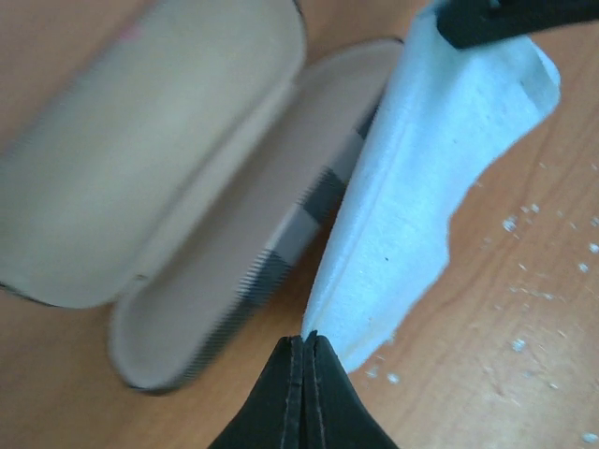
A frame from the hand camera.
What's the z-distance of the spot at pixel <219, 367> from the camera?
0.149 meters
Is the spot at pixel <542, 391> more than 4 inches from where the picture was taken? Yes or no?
yes
